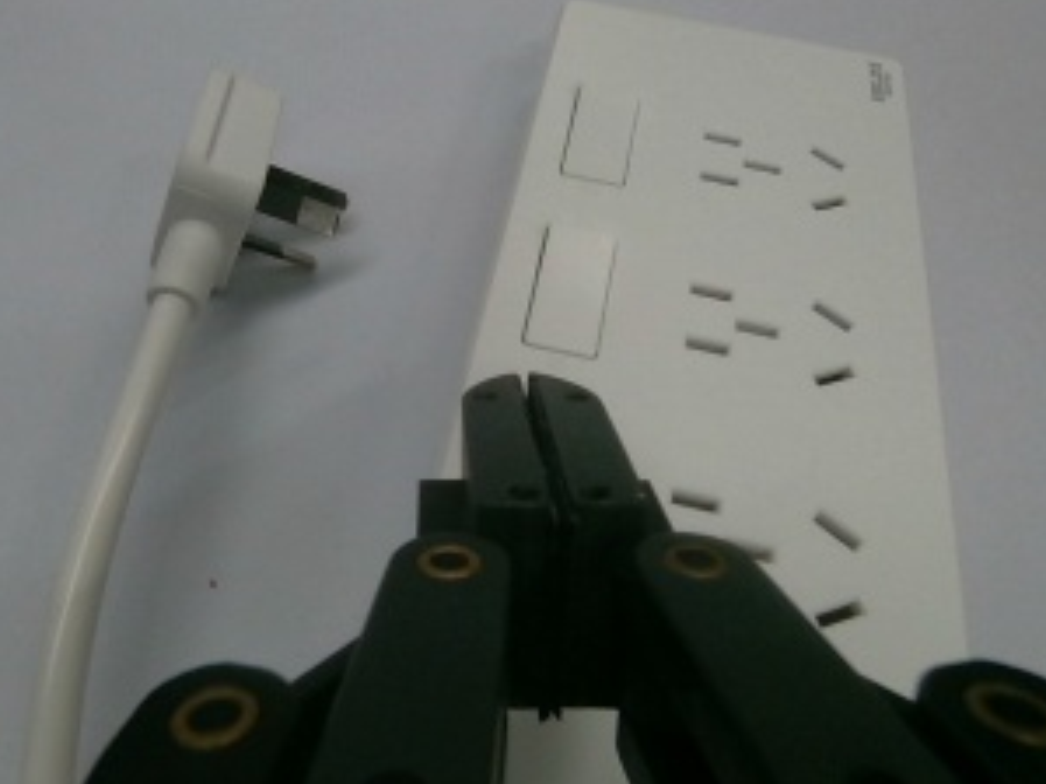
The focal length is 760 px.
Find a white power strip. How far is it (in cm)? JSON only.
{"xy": [708, 288], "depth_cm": 14.6}
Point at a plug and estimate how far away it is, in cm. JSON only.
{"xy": [229, 187], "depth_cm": 14.3}
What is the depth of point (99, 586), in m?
0.11
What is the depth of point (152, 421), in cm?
12.7
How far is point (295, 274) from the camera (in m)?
0.17
